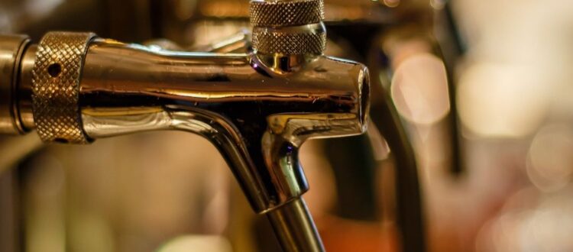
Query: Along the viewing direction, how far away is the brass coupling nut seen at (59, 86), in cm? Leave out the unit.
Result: 36.2
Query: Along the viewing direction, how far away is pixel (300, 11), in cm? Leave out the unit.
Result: 37.4
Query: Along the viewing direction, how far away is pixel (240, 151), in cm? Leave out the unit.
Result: 38.4
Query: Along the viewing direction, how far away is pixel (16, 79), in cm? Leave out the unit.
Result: 36.7
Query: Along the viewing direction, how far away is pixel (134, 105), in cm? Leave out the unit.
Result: 36.9
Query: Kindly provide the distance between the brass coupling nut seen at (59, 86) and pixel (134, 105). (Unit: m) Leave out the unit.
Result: 0.023
